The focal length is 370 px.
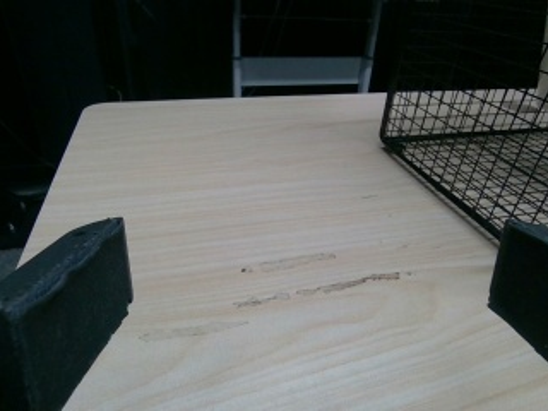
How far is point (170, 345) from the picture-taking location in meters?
0.173

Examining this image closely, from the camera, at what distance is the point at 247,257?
22.8 centimetres

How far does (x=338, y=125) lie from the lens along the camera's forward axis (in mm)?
428

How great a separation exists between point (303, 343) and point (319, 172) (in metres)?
0.181

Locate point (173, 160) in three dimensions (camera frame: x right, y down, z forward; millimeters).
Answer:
(-91, -41, 338)

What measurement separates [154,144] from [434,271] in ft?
0.906

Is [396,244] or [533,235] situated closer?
[533,235]

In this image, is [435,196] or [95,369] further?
[435,196]

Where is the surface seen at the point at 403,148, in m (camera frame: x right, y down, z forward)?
(0.127, -0.056, 0.362)

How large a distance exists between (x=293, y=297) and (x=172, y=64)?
2086mm

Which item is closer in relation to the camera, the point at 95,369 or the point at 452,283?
the point at 95,369

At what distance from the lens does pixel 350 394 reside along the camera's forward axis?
0.506 feet

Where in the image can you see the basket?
(512, 146)

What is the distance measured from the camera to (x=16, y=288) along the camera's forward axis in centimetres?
5.6

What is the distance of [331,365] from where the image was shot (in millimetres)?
166

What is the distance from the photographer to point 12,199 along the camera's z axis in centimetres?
138.9

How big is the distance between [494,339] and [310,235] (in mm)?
117

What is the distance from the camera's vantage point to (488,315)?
19.4cm
